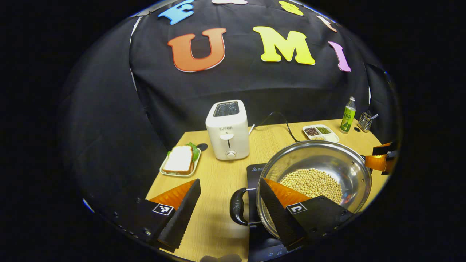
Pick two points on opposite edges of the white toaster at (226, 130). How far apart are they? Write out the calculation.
True size ≈ 10.9 cm
Edges: (208, 133), (248, 128)
Apparent size = √((248 - 208)² + (133 - 128)²) = 40 px
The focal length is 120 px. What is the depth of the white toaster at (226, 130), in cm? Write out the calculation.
Distance = focal length · true size / apparent size = 120 · 10.9 / 40 = 32.7 cm
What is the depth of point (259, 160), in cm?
36.2
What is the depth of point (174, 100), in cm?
54.4
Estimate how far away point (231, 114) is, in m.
0.330
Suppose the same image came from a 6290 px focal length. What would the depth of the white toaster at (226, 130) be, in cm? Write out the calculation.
Distance = focal length · true size / apparent size = 6290 · 10.9 / 40 = 1714.0 cm
